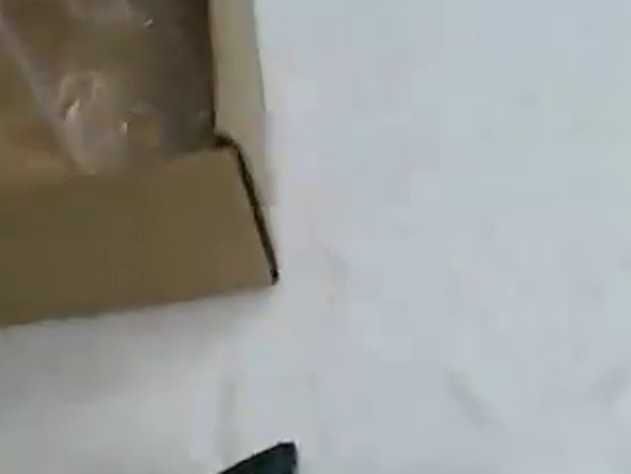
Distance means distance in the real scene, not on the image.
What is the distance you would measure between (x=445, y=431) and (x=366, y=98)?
0.397 ft

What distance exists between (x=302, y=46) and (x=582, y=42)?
9.3 centimetres

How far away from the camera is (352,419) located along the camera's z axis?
21.7 cm

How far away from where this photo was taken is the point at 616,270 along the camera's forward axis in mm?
240

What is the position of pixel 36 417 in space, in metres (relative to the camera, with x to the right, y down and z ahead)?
(-0.071, 0.046, 0.230)

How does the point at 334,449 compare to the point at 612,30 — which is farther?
the point at 612,30

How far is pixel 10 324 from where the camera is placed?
0.249 meters

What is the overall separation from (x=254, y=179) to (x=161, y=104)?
0.093m

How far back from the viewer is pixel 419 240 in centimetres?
25.0

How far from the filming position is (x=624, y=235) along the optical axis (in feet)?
0.814

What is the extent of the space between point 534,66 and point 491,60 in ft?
0.047

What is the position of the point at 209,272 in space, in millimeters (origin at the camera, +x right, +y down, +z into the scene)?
(-28, 9, 234)

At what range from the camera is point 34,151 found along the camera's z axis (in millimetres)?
286

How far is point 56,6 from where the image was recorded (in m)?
0.326

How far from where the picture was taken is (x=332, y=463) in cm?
21.1

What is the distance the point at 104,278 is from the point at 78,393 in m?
0.030

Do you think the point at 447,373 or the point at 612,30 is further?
the point at 612,30

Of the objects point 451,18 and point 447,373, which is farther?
point 451,18

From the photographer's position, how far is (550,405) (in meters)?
0.217

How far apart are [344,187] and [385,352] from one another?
60 millimetres

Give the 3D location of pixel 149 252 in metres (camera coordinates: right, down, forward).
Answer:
(-0.041, 0.004, 0.224)
